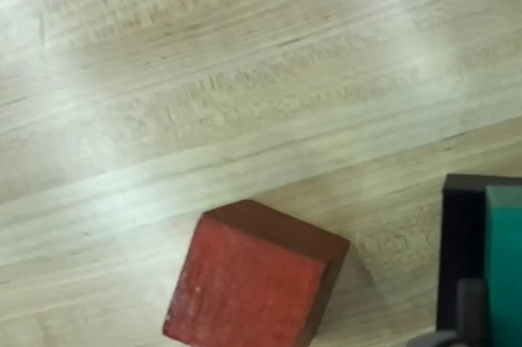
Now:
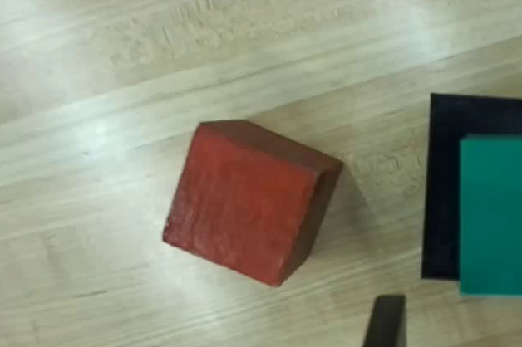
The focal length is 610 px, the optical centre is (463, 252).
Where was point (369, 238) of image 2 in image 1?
[376, 318]
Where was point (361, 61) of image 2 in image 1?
[368, 139]
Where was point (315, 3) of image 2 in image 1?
[321, 83]
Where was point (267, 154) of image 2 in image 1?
[272, 245]
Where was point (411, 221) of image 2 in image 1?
[419, 300]
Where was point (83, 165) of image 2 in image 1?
[82, 246]
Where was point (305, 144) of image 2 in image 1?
[310, 222]
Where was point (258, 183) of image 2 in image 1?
[262, 274]
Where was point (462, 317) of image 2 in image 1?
out of view
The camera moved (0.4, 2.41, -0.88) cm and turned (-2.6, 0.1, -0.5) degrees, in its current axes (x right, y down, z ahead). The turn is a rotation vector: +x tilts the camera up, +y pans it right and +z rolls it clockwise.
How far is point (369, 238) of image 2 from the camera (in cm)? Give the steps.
Same point in image 1: (376, 318)
Lens distortion: small
Corrected for the turn = (376, 318) rotated by (2.6, -0.1, 0.5) degrees = (375, 289)
Disparity in y = 289 − 238 = 51 px
Pixels from centre = 289 − 252 = 37 px
Depth = (focal length × move down − pixels from centre × move ahead) / disparity = (610 × 2.41 − 37 × (-0.88)) / 51 = (1470.1 − (-32.56)) / 51 = 1502.66 / 51 = 29.5 cm
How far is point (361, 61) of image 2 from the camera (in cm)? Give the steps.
Same point in image 1: (368, 139)
Lens distortion: small
Corrected for the turn = (368, 139) rotated by (2.6, -0.1, 0.5) degrees = (367, 109)
Disparity in y = 109 − 61 = 48 px
Pixels from centre = 109 − 252 = -143 px
Depth = (focal length × move down − pixels from centre × move ahead) / disparity = (610 × 2.41 − (-143) × (-0.88)) / 48 = (1470.1 − 125.84) / 48 = 1344.26 / 48 = 28.0 cm
